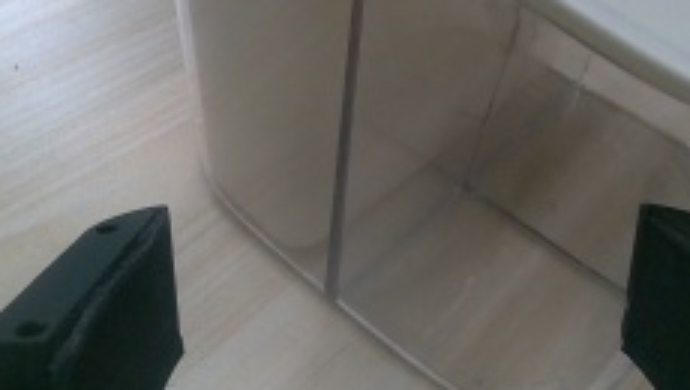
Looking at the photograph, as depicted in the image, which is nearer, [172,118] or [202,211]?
[202,211]

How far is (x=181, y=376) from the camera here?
17.0 centimetres

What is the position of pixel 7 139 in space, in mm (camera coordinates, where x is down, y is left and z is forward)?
(-19, 114, 219)

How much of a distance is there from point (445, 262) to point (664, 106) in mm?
131

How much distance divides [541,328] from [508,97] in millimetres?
102

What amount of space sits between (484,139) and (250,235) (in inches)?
3.77

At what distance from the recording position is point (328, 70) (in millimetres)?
138

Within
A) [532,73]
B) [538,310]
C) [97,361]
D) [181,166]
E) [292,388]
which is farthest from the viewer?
[532,73]

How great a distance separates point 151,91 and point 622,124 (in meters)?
0.18

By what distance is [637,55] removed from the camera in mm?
85

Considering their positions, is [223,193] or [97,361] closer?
[97,361]

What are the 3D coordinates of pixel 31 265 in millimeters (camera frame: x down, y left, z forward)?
(21, 91, 188)

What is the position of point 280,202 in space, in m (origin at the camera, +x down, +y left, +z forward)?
(0.002, 0.018, 0.182)

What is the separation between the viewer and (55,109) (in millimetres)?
231

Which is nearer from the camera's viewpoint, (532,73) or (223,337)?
(223,337)

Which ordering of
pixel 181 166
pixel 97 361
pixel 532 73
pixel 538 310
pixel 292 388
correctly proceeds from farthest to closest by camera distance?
1. pixel 532 73
2. pixel 181 166
3. pixel 538 310
4. pixel 292 388
5. pixel 97 361

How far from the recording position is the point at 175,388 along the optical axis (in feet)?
0.55

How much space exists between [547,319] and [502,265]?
2.2 cm

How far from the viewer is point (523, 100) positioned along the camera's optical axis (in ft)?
0.85

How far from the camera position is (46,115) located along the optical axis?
0.23 meters

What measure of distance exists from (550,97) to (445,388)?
137 millimetres

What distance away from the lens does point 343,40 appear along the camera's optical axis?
12.9cm

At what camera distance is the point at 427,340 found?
0.603 feet
